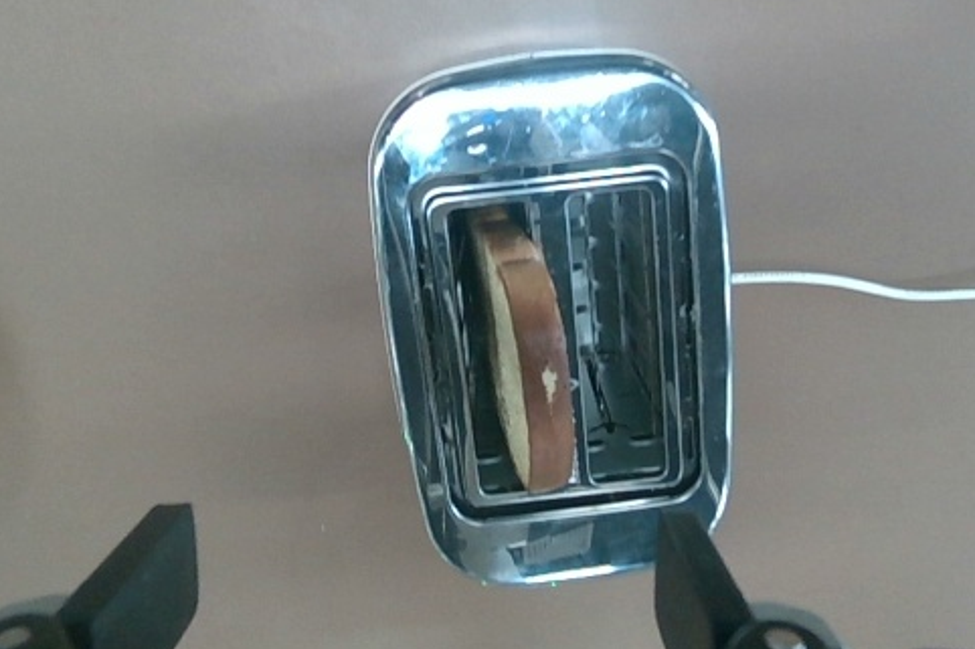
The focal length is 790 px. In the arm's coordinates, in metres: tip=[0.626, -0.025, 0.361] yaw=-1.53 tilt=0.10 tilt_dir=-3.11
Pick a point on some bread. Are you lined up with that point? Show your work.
Bread: at (522, 350)
Where the gripper would land: (457, 286)
Offset right in the image ≈ 0.027 m
Offset up in the image ≈ -0.011 m
Image right, in the arm's axes = (cos(yaw), sin(yaw)) = (cos(-1.53), sin(-1.53)) = (0.041, -0.999)
Image up, in the arm's axes = (-sin(yaw), cos(yaw)) = (0.999, 0.041)
Move = offset right · image right + offset up · image up = 0.027 · (0.041, -0.999) + (-0.011) · (0.999, 0.041) = (-0.010, -0.027) m
New position = tip + move = (0.626, -0.025) + (-0.010, -0.027) = (0.616, -0.052) m
Length of the move = √((-0.010)² + (-0.027)²) = 0.029 m
Lined up (within 0.02 m)? 0.029 ≥ 0.02, so no
